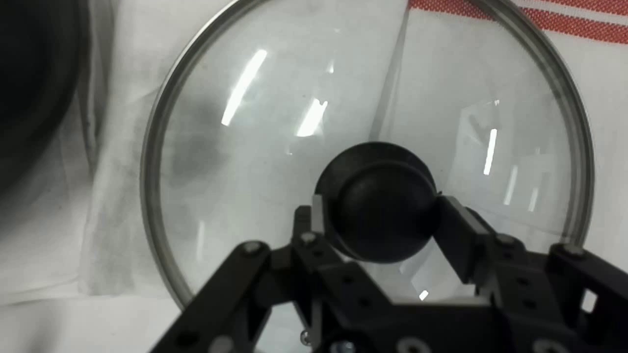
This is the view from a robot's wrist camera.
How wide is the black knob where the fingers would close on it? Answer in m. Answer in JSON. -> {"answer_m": 0.048}
